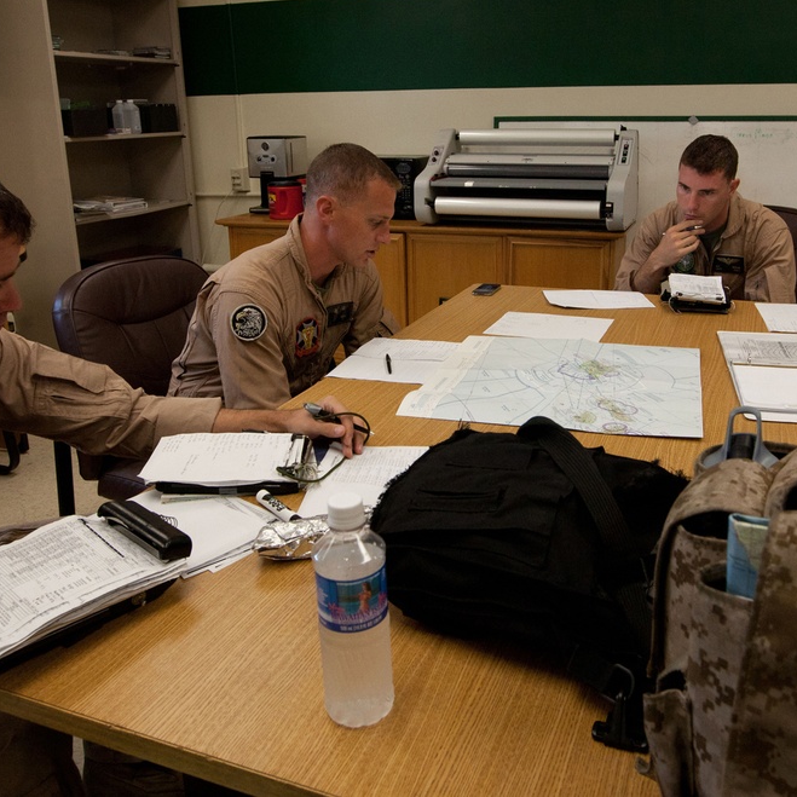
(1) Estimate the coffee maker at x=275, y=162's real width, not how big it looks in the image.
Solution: 24.0 cm
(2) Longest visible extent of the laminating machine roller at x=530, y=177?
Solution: 71.1 cm
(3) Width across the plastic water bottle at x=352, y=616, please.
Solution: 6.0 cm
